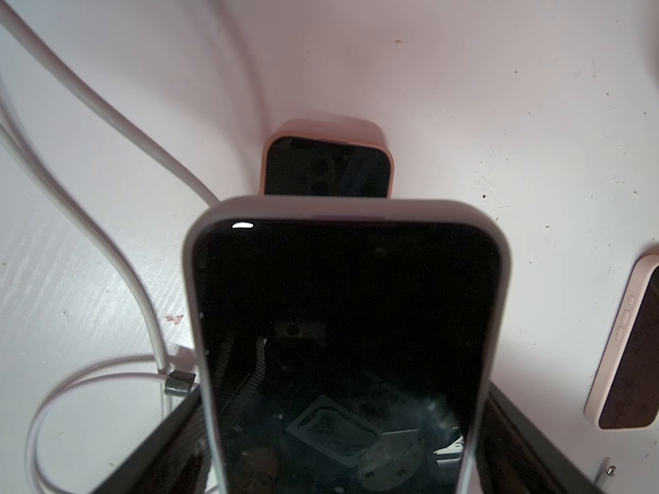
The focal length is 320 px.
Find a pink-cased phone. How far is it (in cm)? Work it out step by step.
Pixel: (328, 171)
Endpoints: (263, 162), (391, 175)
Size in the image = √((391 - 263)² + (175 - 162)²) = 129 px
Real size ≈ 7.2 cm
Depth = focal length · real size / size in the image = 320 · 7.2 / 129 = 17.9 cm
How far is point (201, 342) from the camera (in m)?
0.073
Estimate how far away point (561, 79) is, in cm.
20.7
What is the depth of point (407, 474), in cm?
8.9
